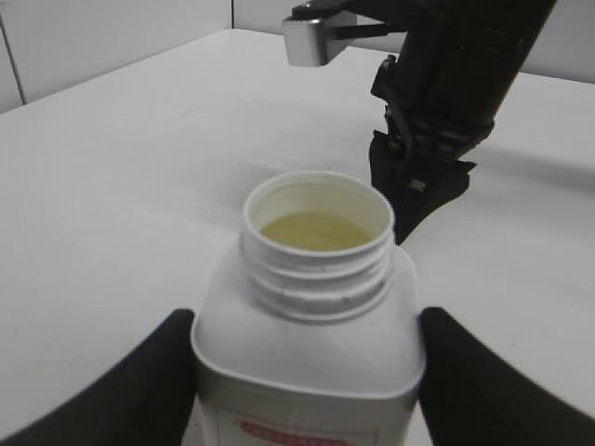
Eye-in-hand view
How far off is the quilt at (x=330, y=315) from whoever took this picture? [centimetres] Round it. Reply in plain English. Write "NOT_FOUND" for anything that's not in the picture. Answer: NOT_FOUND
Which is farther out, the point at (x=483, y=163) or the point at (x=80, y=411)? Reply in plain English. Answer: The point at (x=483, y=163) is further away.
Which one is more distant from the lens: the point at (x=297, y=396) or the point at (x=77, y=230)? Reply in plain English. Answer: That's the point at (x=77, y=230).
What distance is the bottle at (x=308, y=353) from the camera at? [centimetres] Round it. Reply in plain English. Write "NOT_FOUND" for anything that's not in the picture. Answer: The camera is 10 centimeters from the bottle at (x=308, y=353).
